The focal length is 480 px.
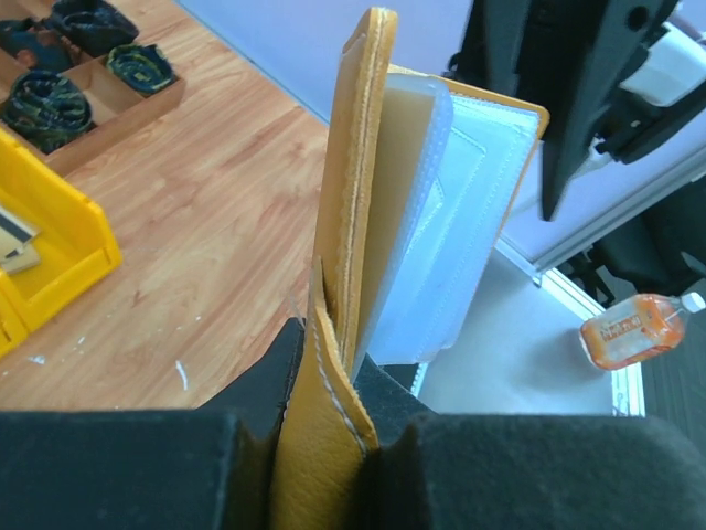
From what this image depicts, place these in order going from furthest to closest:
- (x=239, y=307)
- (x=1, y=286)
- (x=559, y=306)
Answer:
(x=559, y=306) → (x=239, y=307) → (x=1, y=286)

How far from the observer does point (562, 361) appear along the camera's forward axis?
884 mm

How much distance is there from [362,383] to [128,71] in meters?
0.687

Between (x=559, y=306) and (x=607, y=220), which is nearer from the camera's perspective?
(x=607, y=220)

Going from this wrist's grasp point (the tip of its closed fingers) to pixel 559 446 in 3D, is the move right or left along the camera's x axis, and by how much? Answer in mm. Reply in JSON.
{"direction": "right", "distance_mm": 24}

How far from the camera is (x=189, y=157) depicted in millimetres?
670

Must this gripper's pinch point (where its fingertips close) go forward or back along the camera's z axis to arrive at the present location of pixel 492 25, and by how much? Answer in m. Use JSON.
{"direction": "forward", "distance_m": 0.043}

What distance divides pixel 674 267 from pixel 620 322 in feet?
5.955

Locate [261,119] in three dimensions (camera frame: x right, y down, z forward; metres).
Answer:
(-0.155, -0.246, 0.802)

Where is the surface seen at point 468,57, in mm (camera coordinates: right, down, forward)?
(52, -95, 222)

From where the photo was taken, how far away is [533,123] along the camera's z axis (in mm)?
157

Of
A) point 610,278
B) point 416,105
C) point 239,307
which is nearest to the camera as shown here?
point 416,105

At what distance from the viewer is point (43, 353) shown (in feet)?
1.438

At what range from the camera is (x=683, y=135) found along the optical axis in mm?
777

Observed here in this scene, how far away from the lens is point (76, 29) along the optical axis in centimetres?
58.8

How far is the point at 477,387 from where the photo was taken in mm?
729

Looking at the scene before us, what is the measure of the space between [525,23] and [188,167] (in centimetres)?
55.1

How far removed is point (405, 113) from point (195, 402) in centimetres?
47.1

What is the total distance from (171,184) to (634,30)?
0.565m

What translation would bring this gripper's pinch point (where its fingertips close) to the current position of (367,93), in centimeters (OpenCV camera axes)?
(1.2, -5.0, -6.6)

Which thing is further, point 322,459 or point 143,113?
point 143,113

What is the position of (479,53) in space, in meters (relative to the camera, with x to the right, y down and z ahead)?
(0.056, -0.094, 0.216)

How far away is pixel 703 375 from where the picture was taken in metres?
3.257

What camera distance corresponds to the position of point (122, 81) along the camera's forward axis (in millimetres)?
613

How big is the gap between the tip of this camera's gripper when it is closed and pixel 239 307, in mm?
456

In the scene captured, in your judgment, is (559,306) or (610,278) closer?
(559,306)

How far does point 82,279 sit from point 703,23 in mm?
864
